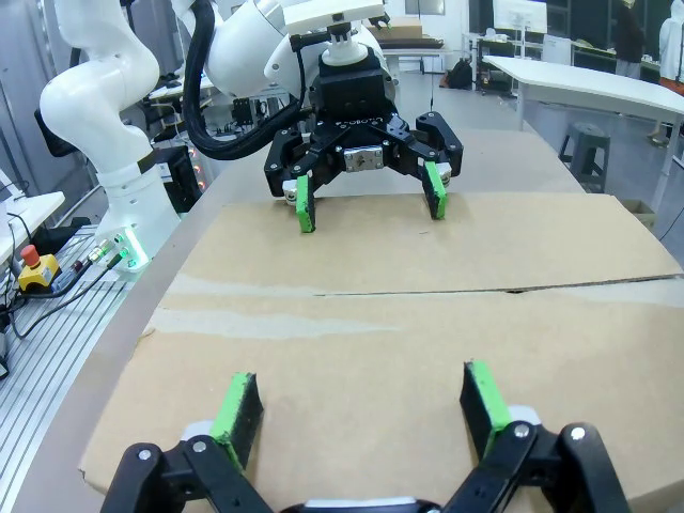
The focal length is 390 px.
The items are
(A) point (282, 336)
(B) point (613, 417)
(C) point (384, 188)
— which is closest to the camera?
(B) point (613, 417)

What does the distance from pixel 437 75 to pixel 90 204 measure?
4539 mm

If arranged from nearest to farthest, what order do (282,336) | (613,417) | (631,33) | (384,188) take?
(613,417), (282,336), (384,188), (631,33)

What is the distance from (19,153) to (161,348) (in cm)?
363.9

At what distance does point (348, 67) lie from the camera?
271 millimetres

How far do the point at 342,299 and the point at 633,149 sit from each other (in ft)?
12.877

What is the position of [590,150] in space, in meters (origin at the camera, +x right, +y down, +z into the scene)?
(1.589, -0.739, 2.048)

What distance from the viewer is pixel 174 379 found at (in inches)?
6.88

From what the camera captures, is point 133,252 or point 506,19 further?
point 506,19

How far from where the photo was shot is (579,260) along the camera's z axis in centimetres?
22.4

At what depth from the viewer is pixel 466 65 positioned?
4173mm

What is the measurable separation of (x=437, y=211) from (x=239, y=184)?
0.408 metres

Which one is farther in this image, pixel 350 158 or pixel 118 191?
pixel 118 191

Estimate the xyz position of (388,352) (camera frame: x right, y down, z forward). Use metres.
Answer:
(0.022, 0.042, 0.181)

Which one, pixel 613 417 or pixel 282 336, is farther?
pixel 282 336

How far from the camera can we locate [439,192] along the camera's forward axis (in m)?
0.263

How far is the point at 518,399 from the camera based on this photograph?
0.492ft

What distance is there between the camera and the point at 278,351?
188 mm

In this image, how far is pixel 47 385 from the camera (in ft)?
1.528

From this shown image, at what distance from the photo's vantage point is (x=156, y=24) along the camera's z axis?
13.592 ft

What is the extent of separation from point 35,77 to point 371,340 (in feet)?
12.792

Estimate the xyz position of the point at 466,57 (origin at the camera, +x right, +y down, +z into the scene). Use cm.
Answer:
(164.4, -276.4, 444.1)

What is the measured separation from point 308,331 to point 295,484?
83 millimetres
